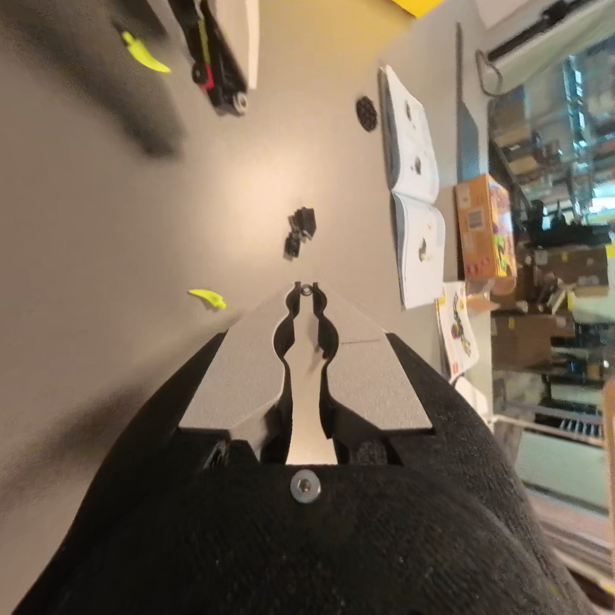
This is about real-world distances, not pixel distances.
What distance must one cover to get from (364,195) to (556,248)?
399.7 centimetres

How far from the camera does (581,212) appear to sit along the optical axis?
3921 mm

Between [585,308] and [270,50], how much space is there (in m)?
7.13

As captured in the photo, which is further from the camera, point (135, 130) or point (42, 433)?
point (135, 130)

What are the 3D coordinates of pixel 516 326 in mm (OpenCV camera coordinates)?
(1850, 166, 2288)

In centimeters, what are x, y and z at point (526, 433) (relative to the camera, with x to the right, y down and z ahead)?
(317.7, 182.9, 374.4)

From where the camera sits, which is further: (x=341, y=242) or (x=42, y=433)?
(x=341, y=242)

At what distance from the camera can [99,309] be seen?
0.12 meters

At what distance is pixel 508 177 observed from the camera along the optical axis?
3636mm

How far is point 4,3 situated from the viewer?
0.10 metres

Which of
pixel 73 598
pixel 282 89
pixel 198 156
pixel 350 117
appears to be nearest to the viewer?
pixel 73 598

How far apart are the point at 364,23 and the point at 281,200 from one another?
0.24m

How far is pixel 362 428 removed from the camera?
0.07 meters

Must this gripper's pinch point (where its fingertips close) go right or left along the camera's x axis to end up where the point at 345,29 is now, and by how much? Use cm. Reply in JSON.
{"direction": "right", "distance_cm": 3.6}

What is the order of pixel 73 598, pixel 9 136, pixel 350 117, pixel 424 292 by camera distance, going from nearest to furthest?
pixel 73 598
pixel 9 136
pixel 350 117
pixel 424 292

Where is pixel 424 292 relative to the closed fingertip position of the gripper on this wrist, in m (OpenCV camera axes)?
(0.148, -0.005, 0.173)

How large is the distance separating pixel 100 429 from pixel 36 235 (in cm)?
8.7

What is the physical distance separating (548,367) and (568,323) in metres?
1.28

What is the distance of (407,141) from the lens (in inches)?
11.45

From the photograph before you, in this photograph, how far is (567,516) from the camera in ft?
9.15

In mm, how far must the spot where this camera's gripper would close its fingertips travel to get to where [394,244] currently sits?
178

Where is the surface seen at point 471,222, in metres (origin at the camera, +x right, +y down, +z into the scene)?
(0.257, -0.133, 0.403)

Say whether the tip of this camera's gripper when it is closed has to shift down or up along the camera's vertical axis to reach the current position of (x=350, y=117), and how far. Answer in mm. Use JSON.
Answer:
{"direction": "up", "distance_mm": 167}

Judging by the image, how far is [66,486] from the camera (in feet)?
0.35

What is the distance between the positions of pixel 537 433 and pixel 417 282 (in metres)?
4.99

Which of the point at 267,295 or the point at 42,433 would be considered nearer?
the point at 42,433

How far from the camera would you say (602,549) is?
2.72 metres
